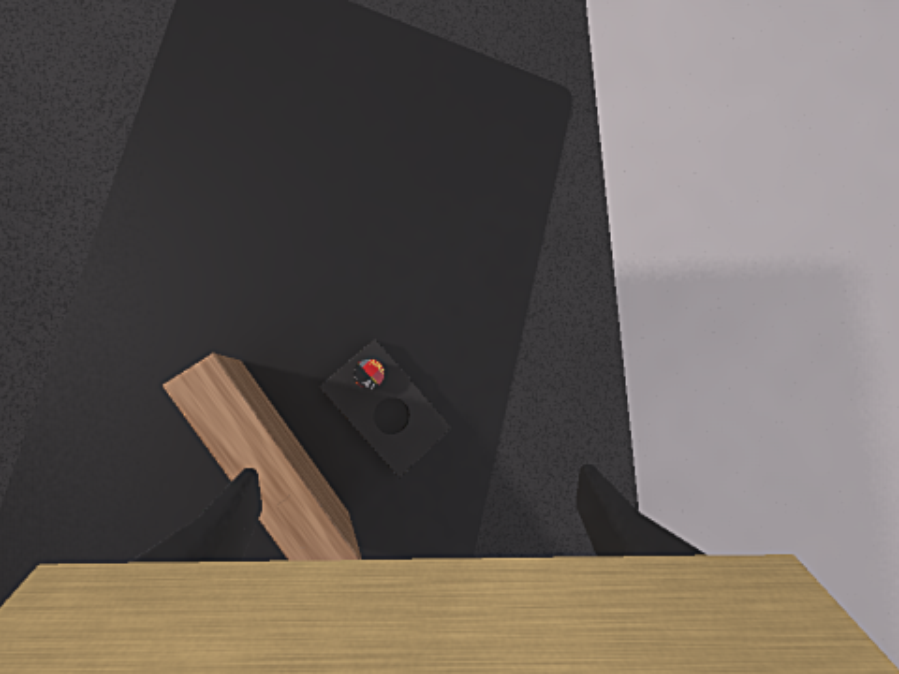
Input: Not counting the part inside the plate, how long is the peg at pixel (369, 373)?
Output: 0.013 m
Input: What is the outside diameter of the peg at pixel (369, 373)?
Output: 0.019 m
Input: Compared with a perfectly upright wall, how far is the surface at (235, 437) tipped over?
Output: 90°
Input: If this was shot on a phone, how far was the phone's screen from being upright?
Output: 74°
